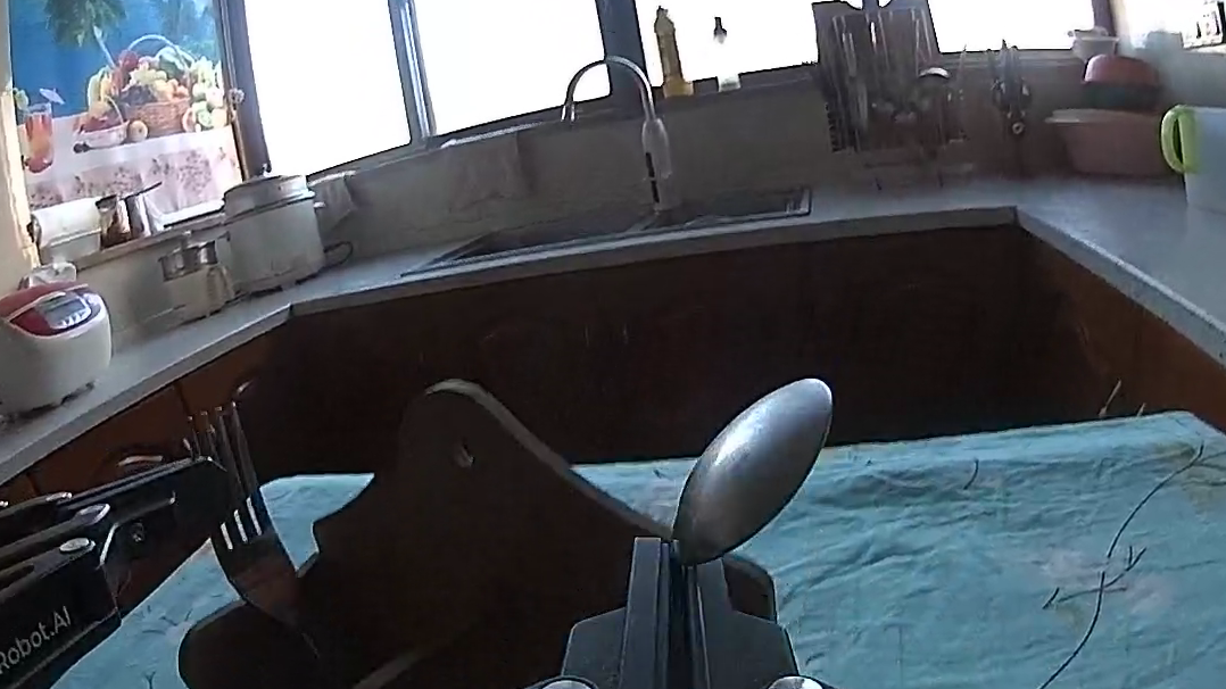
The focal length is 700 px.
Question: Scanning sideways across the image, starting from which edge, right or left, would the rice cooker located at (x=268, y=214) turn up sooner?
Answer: left

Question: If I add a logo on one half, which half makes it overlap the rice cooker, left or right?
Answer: left

